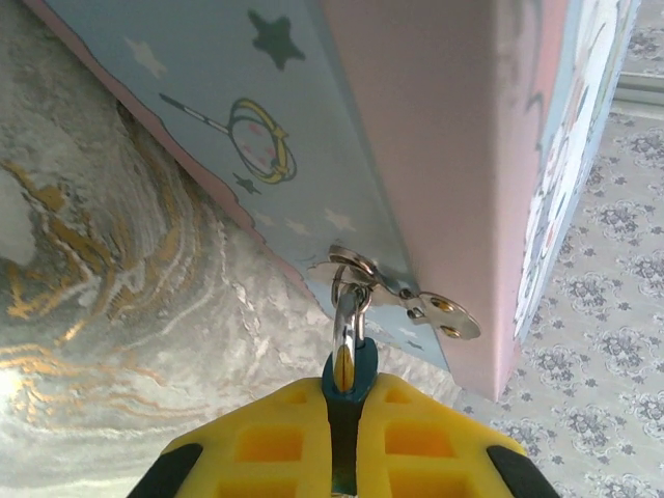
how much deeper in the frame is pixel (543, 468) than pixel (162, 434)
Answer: Approximately 0.425 m.
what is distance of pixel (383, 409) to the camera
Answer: Approximately 0.075 m.
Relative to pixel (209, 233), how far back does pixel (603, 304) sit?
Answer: Approximately 0.454 m.
